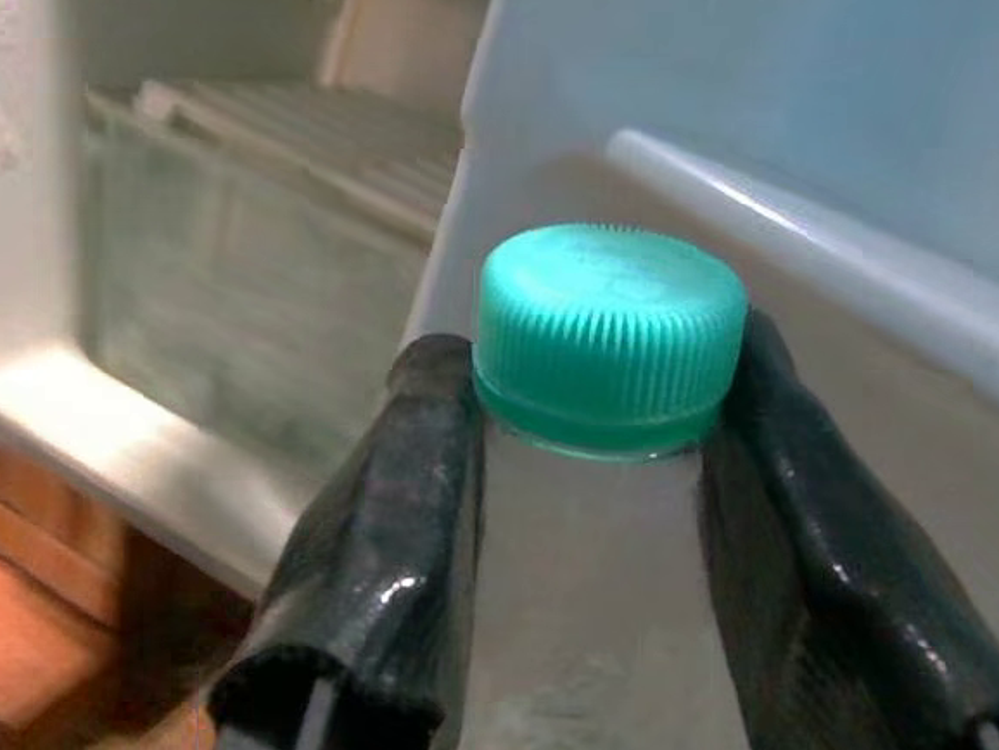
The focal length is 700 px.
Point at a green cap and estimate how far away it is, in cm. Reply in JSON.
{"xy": [605, 351], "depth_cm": 6.8}
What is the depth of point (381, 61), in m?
0.670
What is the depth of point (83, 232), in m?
0.518
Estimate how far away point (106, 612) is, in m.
0.547
